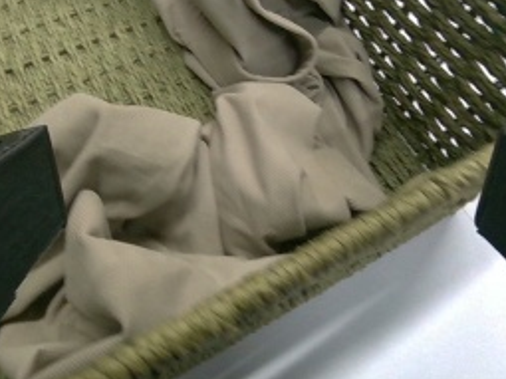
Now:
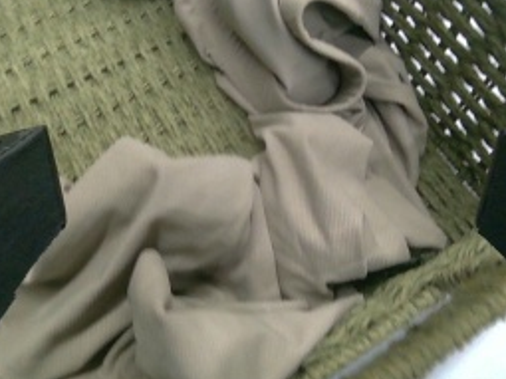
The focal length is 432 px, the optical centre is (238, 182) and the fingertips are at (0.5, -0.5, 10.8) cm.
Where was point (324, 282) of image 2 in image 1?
[263, 236]
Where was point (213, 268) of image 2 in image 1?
[158, 223]
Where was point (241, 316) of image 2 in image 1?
[173, 256]
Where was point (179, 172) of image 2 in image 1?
[120, 116]
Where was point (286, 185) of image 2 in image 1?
[232, 144]
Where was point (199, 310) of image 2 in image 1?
[127, 242]
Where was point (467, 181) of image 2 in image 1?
[425, 163]
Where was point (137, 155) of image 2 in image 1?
[85, 103]
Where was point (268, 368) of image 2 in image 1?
[189, 299]
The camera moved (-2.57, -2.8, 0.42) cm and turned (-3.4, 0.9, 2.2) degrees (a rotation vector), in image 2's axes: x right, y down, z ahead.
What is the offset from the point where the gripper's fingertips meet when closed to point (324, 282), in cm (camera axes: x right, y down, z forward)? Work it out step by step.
In image 1: (263, 236)
Lens distortion: small
With the camera's turn undone = (263, 236) rotated by (3.4, -0.9, -2.2) degrees = (258, 209)
Shift in y = 209 − 282 = -73 px
Pixels from centre = 209 − 182 = 27 px
Depth = (focal length × move down − pixels from centre × move ahead) / shift = (432 × (-2.8) − 27 × 0.42) / (-73) = (-1209.6 − 11.34) / (-73) = -1220.94 / (-73) = 16.7 cm
Right of the camera = (x − centre x) × depth / focal length = (324 − 238) × 16.7 / 432 = 3.3 cm
Down from the camera = (y − centre y) × depth / focal length = (282 − 182) × 16.7 / 432 = 3.9 cm
From the fingertips = (right, down, depth) − fingertips = (3.3, 3.9, 16.7) − (0.5, -0.5, 10.8) = (2.8, 4.4, 5.9) cm
Between the fingers? no
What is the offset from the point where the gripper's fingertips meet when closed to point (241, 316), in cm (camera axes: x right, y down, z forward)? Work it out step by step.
In image 1: (173, 256)
Lens distortion: small
With the camera's turn undone = (173, 256) rotated by (3.4, -0.9, -2.2) degrees = (169, 233)
Shift in y = 233 − 316 = -83 px
Pixels from centre = 233 − 182 = 51 px
Depth = (focal length × move down − pixels from centre × move ahead) / shift = (432 × (-2.8) − 51 × 0.42) / (-83) = (-1209.6 − 21.42) / (-83) = -1231.02 / (-83) = 14.8 cm
Right of the camera = (x − centre x) × depth / focal length = (241 − 238) × 14.8 / 432 = 0.1 cm
Down from the camera = (y − centre y) × depth / focal length = (316 − 182) × 14.8 / 432 = 4.6 cm
From the fingertips = (right, down, depth) − fingertips = (0.1, 4.6, 14.8) − (0.5, -0.5, 10.8) = (-0.4, 5.1, 4.0) cm
Between the fingers? no
